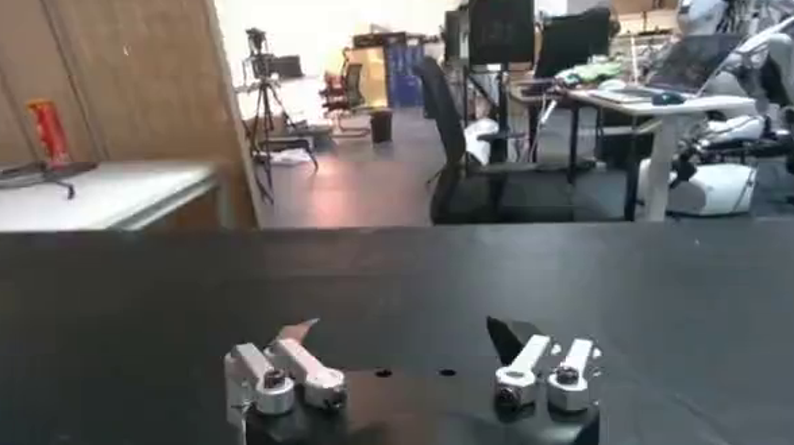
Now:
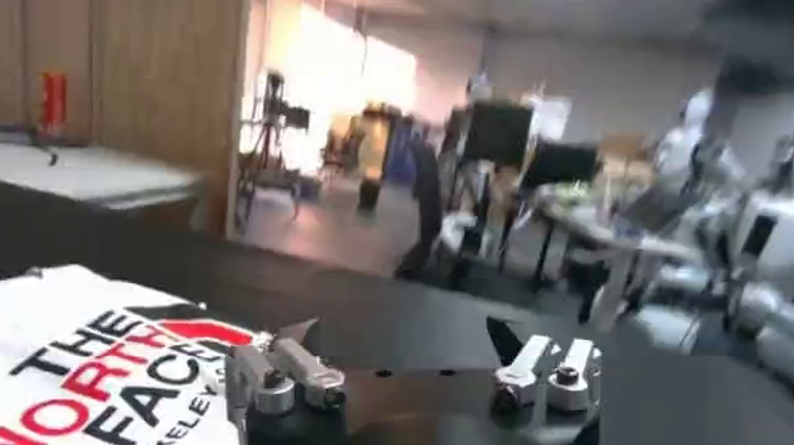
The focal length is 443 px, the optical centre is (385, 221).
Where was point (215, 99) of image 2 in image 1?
[202, 79]
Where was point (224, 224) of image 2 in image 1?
[251, 202]
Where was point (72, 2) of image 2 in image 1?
[27, 20]
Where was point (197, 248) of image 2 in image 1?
[235, 249]
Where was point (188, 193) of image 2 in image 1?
[209, 183]
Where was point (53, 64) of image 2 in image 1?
[37, 93]
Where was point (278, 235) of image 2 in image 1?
[305, 193]
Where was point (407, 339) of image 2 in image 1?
[473, 292]
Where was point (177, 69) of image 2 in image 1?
[155, 60]
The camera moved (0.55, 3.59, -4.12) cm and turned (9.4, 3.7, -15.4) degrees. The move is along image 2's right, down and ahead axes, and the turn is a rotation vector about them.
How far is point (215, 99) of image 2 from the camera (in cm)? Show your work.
Match in image 1: (202, 79)
Lens distortion: small
Without the rotation = (202, 79) rotated by (-9.4, -3.7, 15.4) degrees = (212, 107)
Disparity in y = 107 - 99 = 8 px, too small to triangulate
Estimated depth ~ 147.2 cm
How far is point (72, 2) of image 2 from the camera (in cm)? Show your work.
Match in image 1: (27, 20)
Lens distortion: small
Without the rotation = (27, 20) rotated by (-9.4, -3.7, 15.4) degrees = (64, 7)
Disparity in x = 64 - 72 = -8 px, too small to triangulate
Estimated depth ~ 152.3 cm
